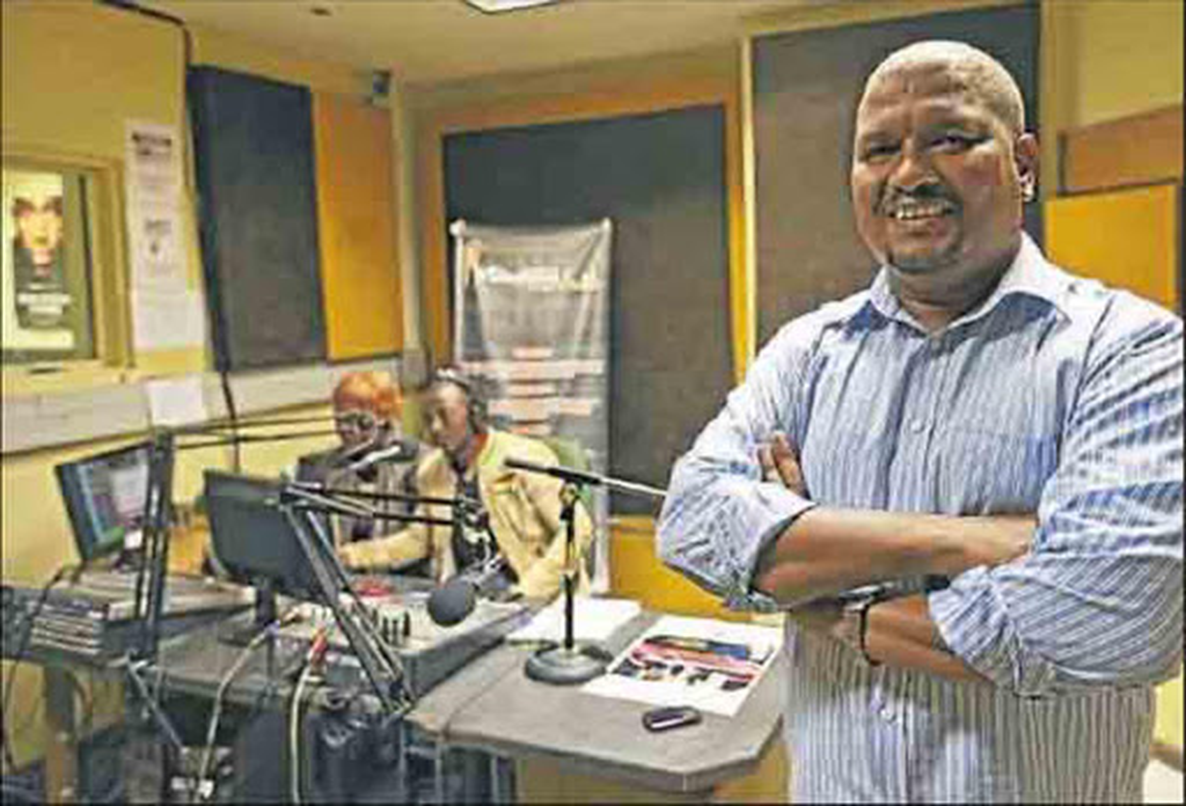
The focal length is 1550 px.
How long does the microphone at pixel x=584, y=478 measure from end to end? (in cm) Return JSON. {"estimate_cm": 27}
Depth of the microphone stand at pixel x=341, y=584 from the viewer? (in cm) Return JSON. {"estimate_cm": 278}
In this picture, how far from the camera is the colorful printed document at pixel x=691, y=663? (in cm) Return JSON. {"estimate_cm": 252}
